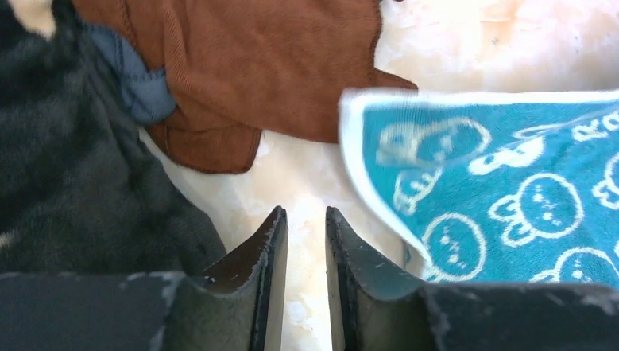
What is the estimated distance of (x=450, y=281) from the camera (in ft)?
0.835

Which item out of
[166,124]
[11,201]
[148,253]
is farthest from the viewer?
[166,124]

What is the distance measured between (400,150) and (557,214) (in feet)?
0.401

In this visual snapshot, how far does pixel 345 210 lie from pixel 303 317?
86 millimetres

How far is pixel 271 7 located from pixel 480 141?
0.179 meters

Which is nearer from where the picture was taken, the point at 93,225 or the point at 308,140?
the point at 93,225

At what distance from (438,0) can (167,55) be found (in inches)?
8.93

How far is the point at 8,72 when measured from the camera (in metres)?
0.156

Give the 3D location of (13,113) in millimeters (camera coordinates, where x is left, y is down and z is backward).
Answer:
(131, -27, -149)

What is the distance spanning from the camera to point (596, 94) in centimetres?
25.9

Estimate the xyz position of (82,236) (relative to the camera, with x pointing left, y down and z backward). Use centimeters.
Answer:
(10.1, 2.7, -15.1)

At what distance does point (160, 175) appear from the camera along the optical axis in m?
0.221

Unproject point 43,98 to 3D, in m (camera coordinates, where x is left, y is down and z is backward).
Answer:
(0.129, -0.037, -0.162)

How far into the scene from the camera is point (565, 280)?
243 mm

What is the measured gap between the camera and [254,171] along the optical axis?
275mm

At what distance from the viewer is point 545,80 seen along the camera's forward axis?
0.916 ft

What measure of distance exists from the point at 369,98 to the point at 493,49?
0.406 ft

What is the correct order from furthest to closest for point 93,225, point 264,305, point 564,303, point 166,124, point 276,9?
point 166,124
point 276,9
point 93,225
point 264,305
point 564,303

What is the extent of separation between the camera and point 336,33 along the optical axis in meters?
0.241

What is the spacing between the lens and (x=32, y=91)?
0.530ft

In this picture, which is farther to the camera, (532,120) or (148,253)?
(532,120)

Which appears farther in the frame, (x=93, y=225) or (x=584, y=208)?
(x=584, y=208)

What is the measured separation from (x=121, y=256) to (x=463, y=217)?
224mm
